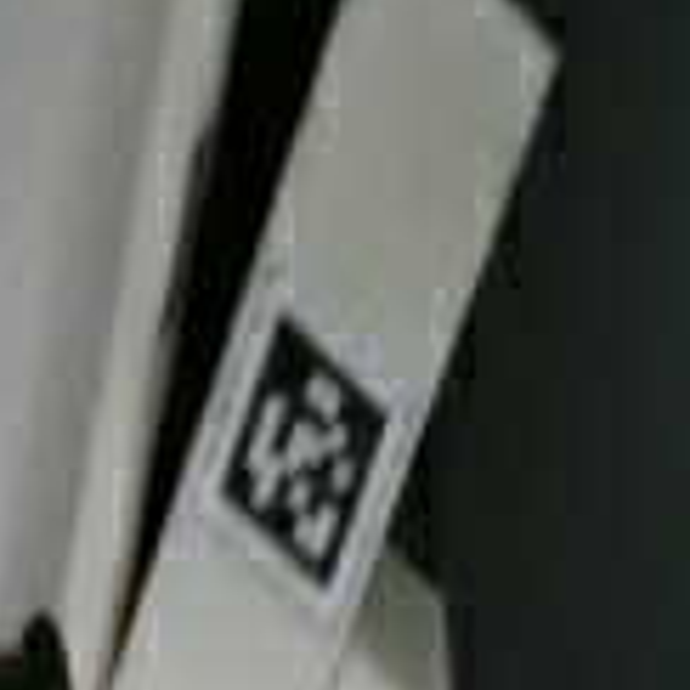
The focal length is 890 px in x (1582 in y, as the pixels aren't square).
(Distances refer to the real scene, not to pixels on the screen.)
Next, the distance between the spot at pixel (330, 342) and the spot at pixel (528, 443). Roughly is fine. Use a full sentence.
The vector from the spot at pixel (330, 342) to the spot at pixel (528, 443) has a length of 0.05 meters.
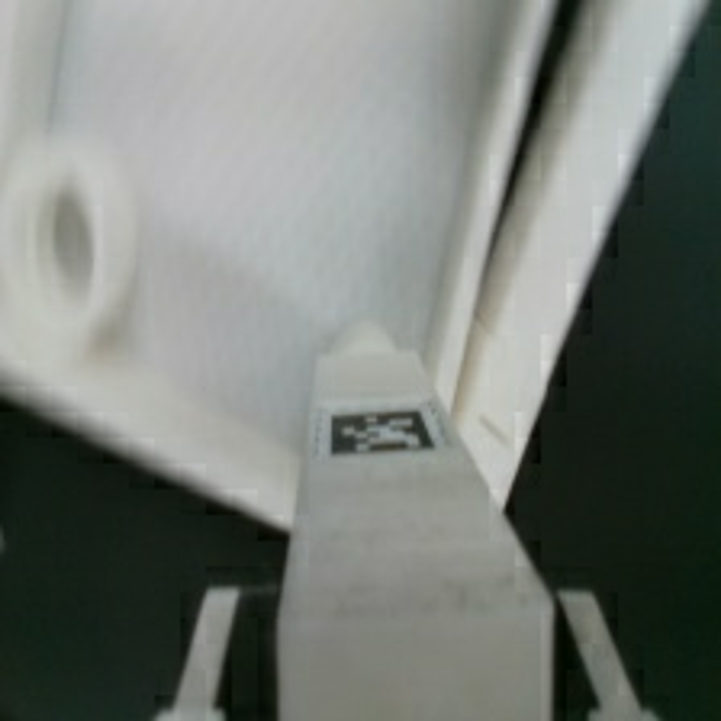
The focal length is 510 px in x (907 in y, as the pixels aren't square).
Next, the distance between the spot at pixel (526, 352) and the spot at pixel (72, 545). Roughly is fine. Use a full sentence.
The vector from the spot at pixel (526, 352) to the spot at pixel (72, 545) has a length of 0.17 meters.
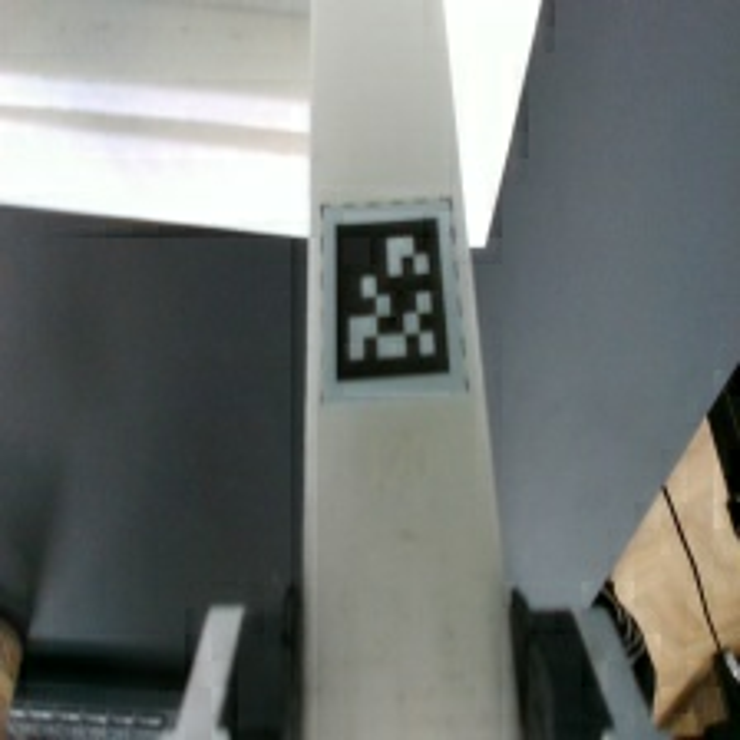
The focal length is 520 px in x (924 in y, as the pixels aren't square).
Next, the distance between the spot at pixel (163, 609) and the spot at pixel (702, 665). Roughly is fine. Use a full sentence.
The vector from the spot at pixel (163, 609) to the spot at pixel (702, 665) has a length of 2.47 meters.
